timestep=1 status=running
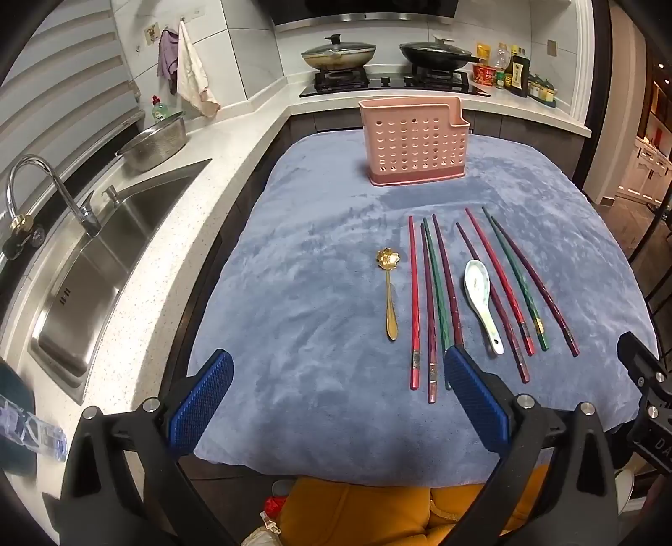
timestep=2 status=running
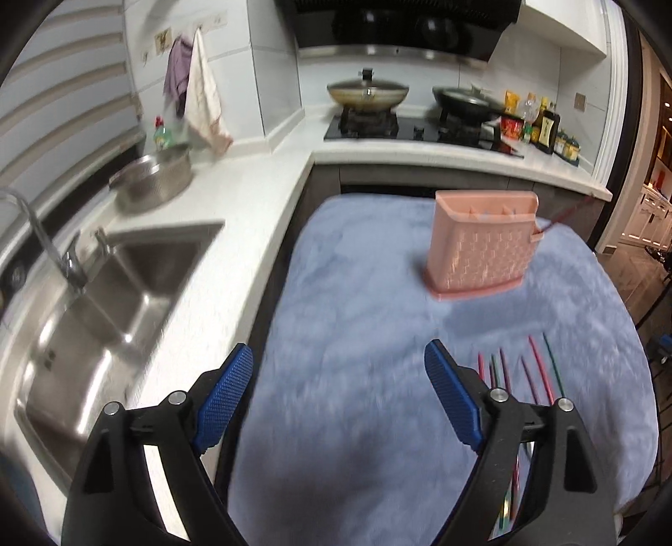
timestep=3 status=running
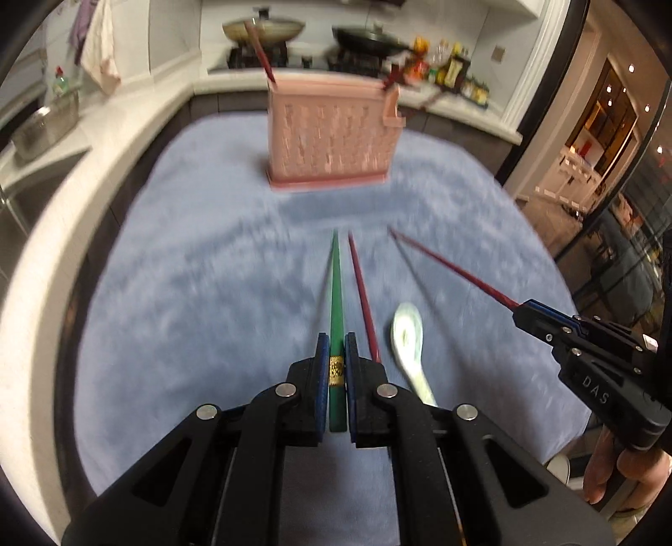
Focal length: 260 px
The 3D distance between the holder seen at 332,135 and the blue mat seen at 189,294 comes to 25 centimeters.
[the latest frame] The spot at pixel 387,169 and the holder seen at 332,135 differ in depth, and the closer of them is the holder seen at 332,135.
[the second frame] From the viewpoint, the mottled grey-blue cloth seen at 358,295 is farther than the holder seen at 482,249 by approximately 9 centimeters.
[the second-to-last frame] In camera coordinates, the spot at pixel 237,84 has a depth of 57 centimeters.
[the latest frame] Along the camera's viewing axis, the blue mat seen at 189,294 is 22 centimeters out.
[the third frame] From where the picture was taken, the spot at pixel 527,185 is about 194 centimeters away.
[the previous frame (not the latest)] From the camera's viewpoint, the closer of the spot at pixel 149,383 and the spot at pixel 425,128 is the spot at pixel 149,383.
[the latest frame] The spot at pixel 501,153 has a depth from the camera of 93 centimeters.
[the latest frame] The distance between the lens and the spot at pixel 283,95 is 23 centimeters.
